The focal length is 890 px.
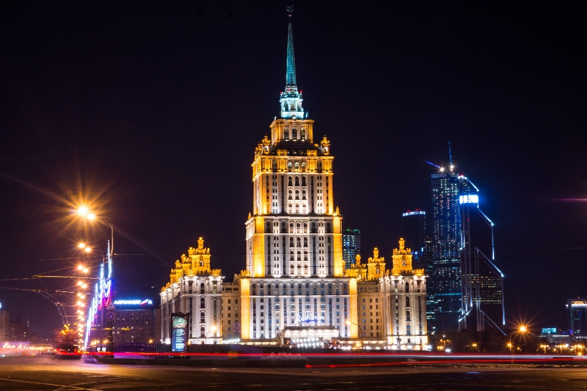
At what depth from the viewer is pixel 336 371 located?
221 feet

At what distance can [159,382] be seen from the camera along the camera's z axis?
173ft

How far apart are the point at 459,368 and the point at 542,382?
19864 millimetres

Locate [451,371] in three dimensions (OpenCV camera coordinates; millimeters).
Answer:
(11857, 13187, 66438)

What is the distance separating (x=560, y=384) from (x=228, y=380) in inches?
765

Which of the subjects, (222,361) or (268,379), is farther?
(222,361)

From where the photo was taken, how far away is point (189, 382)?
175ft

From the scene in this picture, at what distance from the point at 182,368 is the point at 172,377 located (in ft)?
51.4

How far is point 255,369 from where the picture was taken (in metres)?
70.4

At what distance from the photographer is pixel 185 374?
6353 centimetres

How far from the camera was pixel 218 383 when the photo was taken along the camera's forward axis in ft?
169

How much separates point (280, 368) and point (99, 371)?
15.0m

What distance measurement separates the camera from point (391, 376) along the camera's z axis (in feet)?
191

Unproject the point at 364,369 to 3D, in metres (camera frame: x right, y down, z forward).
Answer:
(5.60, 13.72, 69.62)

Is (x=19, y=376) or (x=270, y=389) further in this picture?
(x=19, y=376)

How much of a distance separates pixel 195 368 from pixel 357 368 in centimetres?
1400

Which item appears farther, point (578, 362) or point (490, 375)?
point (578, 362)

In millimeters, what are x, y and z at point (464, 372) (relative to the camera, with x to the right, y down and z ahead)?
(12319, 12760, 63844)

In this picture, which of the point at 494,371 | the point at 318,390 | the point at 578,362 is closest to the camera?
the point at 318,390

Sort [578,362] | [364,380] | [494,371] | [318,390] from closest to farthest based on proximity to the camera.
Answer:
[318,390], [364,380], [494,371], [578,362]

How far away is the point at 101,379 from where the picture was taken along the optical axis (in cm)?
5494

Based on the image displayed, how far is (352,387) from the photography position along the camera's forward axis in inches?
1858

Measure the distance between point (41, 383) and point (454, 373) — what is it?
2819cm
